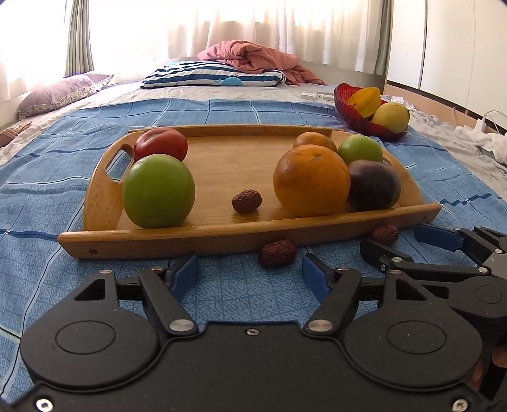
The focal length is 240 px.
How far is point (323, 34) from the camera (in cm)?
136.7
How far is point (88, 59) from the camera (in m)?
1.113
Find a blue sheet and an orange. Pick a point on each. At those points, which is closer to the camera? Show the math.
Blue sheet: at (76, 142), depth ≈ 35.6 cm
Orange: at (310, 177), depth ≈ 18.0 cm
Comparison: 18.0 < 35.6
Answer: orange
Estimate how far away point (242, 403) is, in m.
0.034
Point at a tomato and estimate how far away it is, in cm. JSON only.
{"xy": [166, 140], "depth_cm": 25.1}
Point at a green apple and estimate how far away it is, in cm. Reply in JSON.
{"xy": [159, 186], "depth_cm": 15.6}
